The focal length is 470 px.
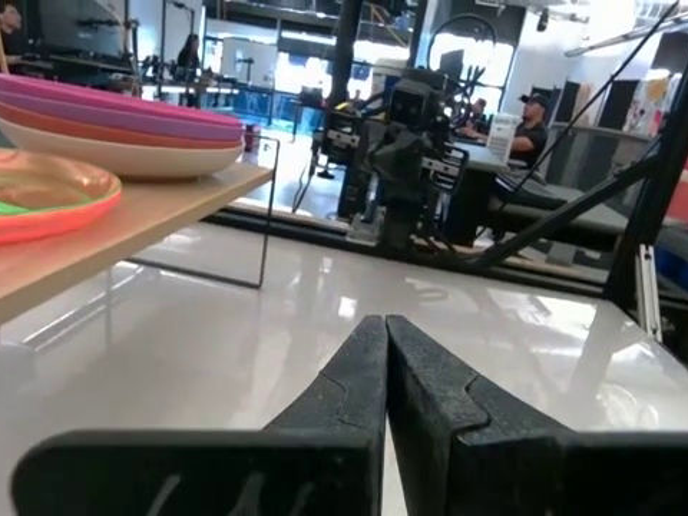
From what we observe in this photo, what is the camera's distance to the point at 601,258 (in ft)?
3.639

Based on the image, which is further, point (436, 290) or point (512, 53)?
point (512, 53)

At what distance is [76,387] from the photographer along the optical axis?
351 mm

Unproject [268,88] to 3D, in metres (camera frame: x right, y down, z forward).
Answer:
(-0.711, -1.605, 4.393)

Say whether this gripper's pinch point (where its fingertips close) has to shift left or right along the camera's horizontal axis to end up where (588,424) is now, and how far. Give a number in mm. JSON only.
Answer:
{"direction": "right", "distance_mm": 212}

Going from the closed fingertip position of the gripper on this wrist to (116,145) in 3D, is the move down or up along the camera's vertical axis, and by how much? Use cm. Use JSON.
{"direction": "up", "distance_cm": 9.9}

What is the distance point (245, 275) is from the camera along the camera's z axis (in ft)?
1.999

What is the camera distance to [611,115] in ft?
16.541

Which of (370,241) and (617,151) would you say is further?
(617,151)

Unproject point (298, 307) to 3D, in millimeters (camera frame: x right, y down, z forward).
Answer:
(-53, 58, 547)

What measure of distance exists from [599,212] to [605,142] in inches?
51.96

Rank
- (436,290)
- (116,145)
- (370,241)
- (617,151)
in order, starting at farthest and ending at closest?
1. (617,151)
2. (370,241)
3. (436,290)
4. (116,145)

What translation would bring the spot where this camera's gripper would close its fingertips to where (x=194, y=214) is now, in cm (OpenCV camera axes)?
(-11.9, -5.2, 22.9)

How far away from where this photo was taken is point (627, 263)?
73.8 cm

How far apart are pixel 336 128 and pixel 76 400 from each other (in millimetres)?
886

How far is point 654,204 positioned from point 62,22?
491.3 cm

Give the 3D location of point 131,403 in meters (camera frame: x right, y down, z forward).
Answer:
(-0.160, 0.109, 0.345)

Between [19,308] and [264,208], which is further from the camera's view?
[264,208]

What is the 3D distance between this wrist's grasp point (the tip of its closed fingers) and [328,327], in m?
0.408

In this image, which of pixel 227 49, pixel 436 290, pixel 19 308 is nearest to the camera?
pixel 19 308

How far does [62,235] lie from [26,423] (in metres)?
0.153

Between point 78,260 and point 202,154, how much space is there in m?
0.172

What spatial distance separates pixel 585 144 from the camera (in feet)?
7.374

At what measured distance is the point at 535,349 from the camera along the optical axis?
55.0 centimetres

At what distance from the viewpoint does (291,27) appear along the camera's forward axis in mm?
4275

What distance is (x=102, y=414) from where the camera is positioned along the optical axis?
327 millimetres

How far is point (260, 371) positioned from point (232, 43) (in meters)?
4.517
